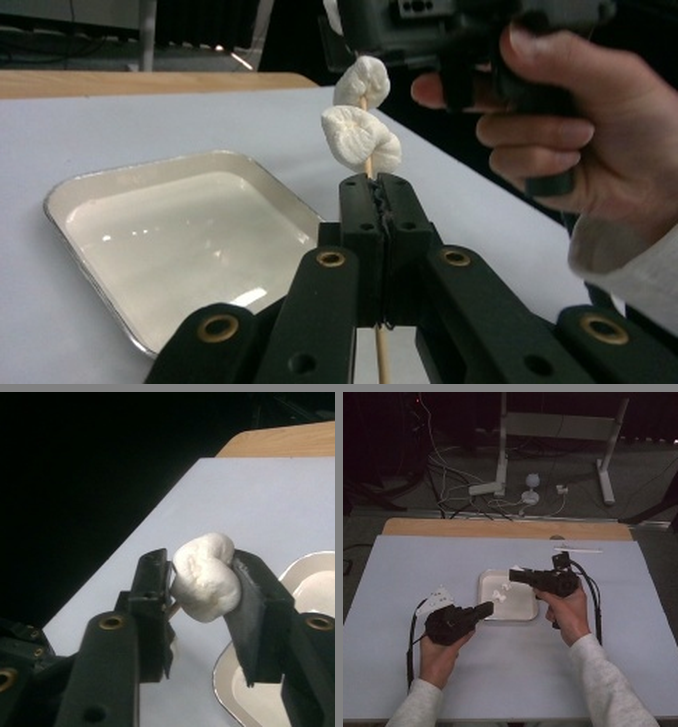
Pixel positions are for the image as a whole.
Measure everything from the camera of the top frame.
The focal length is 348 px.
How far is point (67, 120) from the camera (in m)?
0.288
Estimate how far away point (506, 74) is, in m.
0.164
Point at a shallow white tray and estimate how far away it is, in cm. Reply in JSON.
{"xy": [160, 230], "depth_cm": 23.1}
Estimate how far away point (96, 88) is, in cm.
37.5
